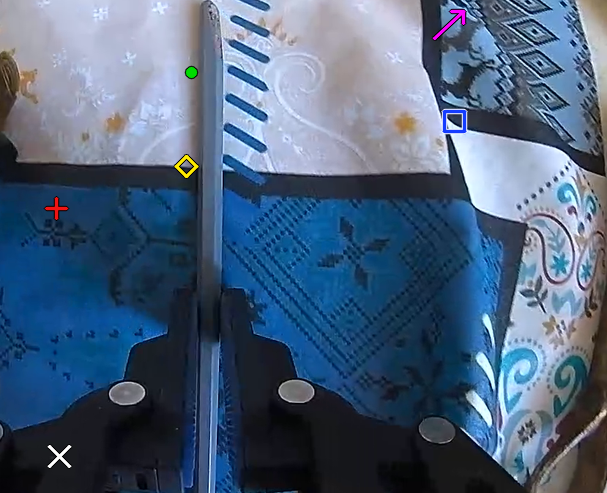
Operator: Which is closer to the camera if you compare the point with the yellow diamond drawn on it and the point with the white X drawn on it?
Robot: the point with the white X drawn on it
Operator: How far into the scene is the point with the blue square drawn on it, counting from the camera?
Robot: around 14.0 cm
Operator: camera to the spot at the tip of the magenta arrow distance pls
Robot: around 13.3 cm
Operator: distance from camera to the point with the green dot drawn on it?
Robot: around 13.3 cm
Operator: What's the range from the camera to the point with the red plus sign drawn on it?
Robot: around 12.6 cm
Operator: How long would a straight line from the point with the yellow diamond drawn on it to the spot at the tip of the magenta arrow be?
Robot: around 10.7 cm
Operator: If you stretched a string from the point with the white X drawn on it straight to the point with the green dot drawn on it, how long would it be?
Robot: around 11.7 cm
